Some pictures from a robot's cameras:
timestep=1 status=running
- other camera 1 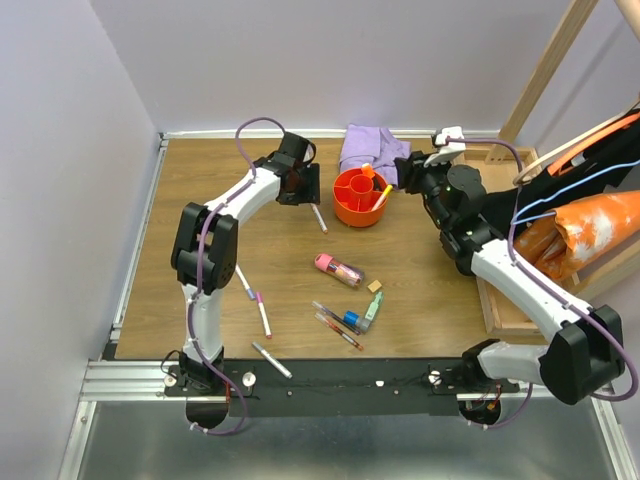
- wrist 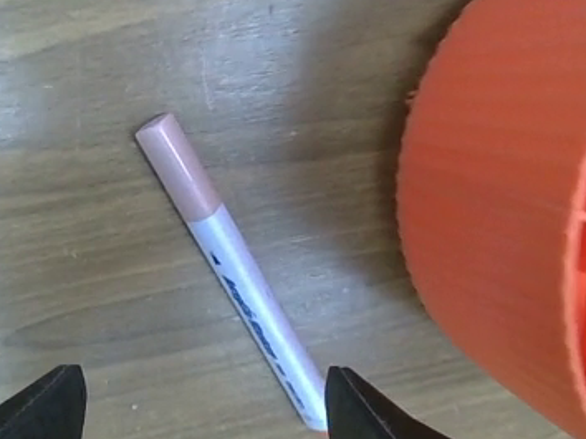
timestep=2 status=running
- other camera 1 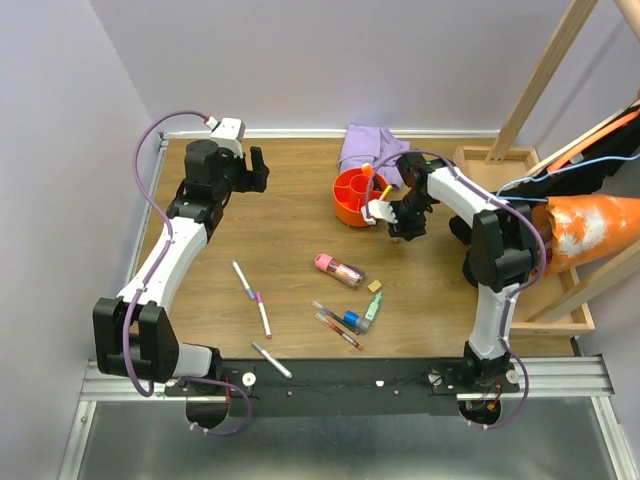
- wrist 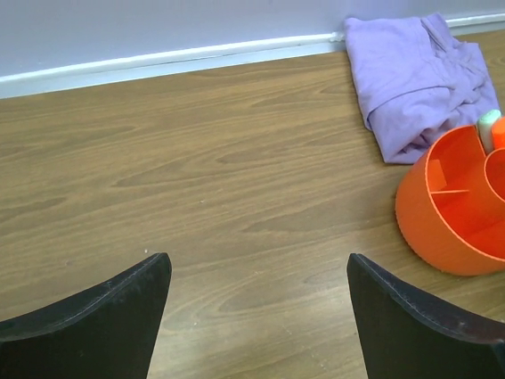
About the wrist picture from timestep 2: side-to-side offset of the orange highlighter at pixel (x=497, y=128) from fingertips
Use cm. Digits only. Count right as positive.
22.3
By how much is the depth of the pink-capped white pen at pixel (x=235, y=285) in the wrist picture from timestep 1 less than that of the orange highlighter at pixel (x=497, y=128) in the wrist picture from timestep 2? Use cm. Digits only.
13.2
